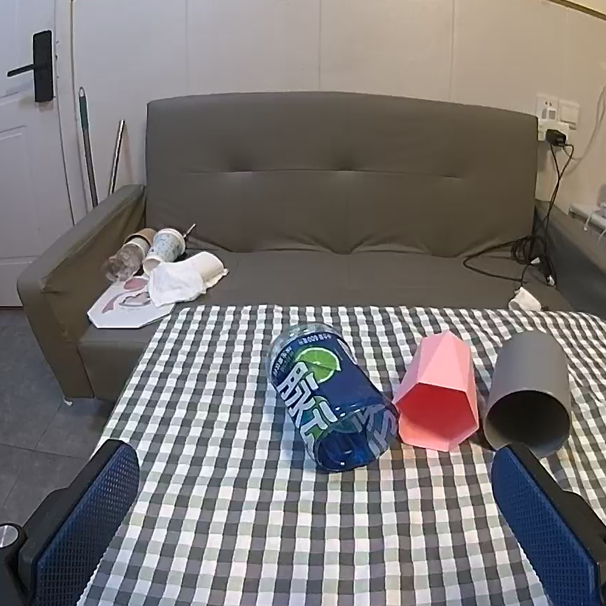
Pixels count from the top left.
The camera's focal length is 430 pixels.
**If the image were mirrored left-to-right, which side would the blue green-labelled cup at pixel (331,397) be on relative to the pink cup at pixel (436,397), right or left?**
right

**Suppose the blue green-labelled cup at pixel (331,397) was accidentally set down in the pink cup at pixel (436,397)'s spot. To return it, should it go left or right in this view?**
left

